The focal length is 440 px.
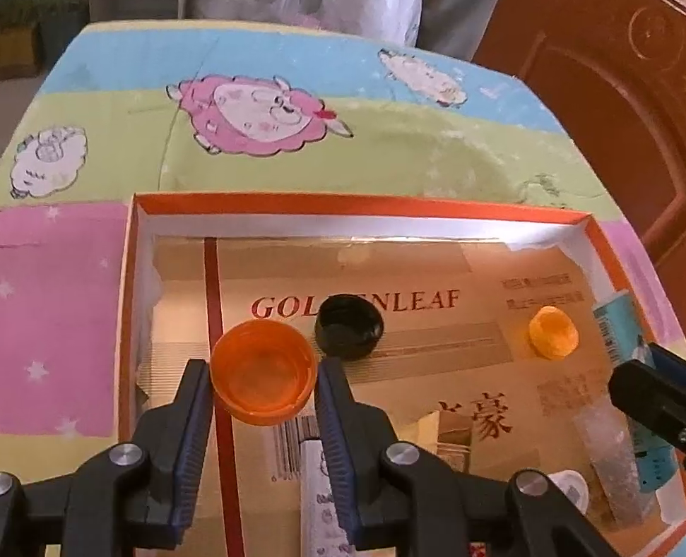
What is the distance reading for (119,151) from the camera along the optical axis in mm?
238

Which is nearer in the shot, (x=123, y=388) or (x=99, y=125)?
(x=123, y=388)

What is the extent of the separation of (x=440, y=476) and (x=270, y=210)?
0.159 m

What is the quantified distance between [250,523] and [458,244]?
0.193 metres

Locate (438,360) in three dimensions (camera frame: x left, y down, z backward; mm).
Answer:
(-47, 40, -207)

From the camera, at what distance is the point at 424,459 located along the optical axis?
8.2cm

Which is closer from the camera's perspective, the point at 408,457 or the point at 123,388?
the point at 408,457

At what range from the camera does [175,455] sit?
0.077m

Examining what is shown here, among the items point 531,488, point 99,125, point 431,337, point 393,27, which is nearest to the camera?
point 531,488

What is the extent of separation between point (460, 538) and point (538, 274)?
23.8 centimetres

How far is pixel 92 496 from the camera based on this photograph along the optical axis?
61mm

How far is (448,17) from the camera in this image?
127.4 centimetres

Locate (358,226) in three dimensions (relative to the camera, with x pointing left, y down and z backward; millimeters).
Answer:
(-9, -27, -233)

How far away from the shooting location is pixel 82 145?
0.762 ft

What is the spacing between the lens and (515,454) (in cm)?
18.9

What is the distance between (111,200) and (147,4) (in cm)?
148.7

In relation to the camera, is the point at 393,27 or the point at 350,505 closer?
the point at 350,505

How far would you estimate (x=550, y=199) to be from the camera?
340mm

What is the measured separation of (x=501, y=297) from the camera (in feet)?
0.803

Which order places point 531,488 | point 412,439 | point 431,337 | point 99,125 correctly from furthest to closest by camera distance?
point 99,125 → point 431,337 → point 412,439 → point 531,488

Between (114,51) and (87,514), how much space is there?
0.389m

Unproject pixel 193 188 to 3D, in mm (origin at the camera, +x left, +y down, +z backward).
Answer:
(85, -52, -236)

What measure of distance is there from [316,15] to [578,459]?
1.180 metres
